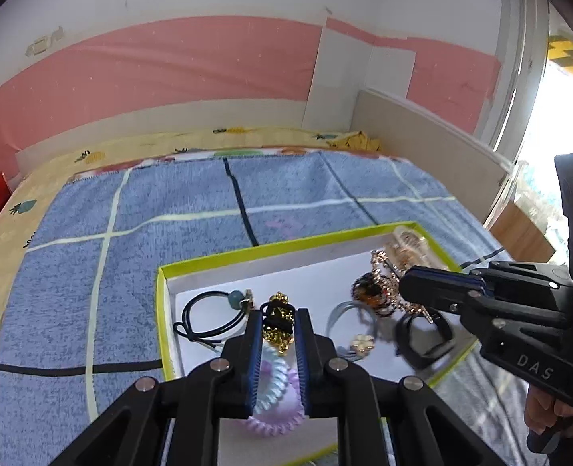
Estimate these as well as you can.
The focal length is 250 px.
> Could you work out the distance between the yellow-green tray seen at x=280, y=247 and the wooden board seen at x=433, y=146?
Approximately 992 mm
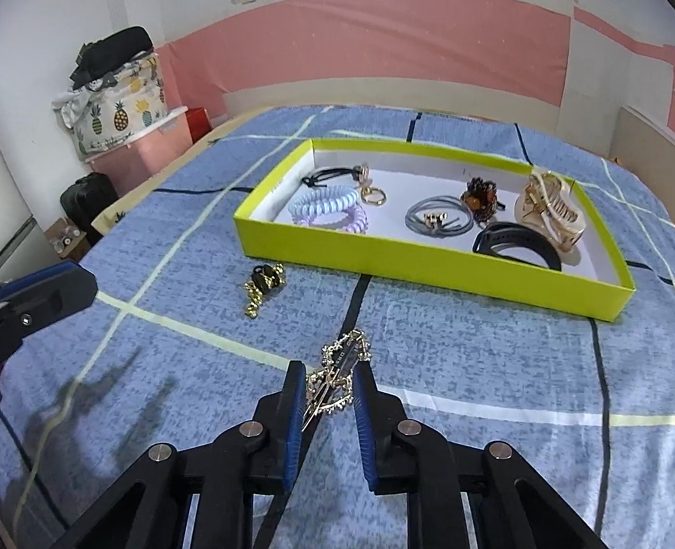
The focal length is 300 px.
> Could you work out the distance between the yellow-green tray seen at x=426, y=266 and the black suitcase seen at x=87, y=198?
Approximately 1474 mm
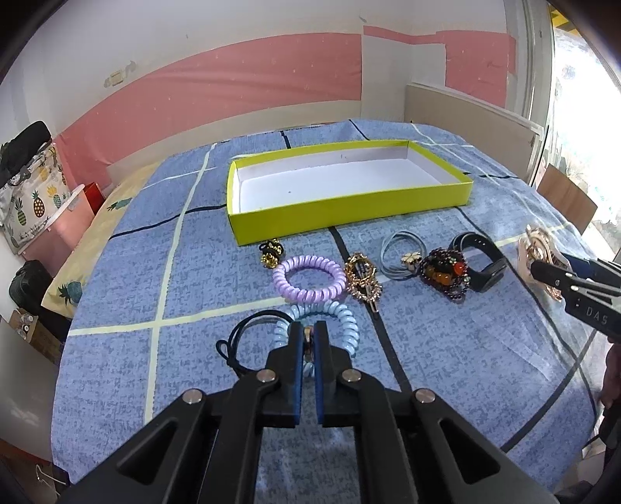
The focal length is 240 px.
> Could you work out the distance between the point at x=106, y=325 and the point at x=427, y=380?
Approximately 260 mm
